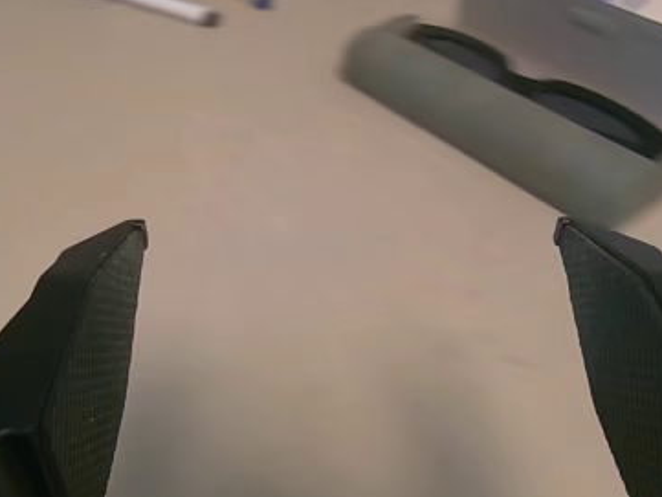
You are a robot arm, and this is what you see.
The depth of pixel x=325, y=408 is 22.1 cm.
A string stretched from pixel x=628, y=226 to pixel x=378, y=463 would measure 16.0 cm.
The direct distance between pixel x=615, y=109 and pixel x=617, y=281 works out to 22.4 cm.
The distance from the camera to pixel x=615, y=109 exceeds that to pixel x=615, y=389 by 19.9 cm.
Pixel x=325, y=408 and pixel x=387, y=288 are 5.8 cm apart.
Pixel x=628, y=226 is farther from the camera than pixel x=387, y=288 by 4.0 cm.
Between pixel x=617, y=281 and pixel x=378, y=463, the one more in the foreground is pixel x=617, y=281.
